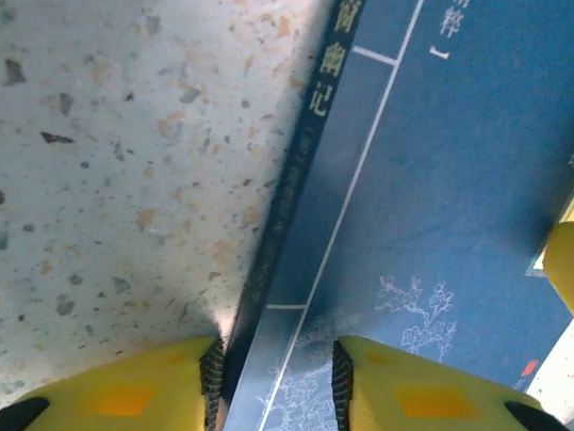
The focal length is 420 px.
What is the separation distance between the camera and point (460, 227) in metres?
0.10

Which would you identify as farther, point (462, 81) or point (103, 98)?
point (462, 81)

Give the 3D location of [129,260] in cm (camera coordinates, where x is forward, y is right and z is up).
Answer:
(7.2, -2.8, -0.8)

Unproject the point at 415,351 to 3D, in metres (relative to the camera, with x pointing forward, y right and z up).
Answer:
(0.119, 0.036, -0.038)

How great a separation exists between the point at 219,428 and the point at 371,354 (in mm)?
45

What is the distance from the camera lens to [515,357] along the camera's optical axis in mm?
148

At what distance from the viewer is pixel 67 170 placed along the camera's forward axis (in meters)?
0.06

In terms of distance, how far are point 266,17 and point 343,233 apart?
43 millimetres

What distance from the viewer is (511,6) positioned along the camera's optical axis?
78 mm

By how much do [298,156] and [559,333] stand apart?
0.445ft

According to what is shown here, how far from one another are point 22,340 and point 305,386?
6.4 centimetres

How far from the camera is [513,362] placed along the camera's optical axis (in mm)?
149

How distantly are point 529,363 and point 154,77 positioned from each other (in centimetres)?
16.2

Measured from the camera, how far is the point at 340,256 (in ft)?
0.29

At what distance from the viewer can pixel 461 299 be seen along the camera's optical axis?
117 mm

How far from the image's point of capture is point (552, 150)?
0.347 ft

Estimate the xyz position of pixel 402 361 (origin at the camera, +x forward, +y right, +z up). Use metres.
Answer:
(0.077, 0.021, -0.027)

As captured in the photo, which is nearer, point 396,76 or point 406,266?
point 396,76

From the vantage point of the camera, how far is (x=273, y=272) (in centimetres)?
8.3
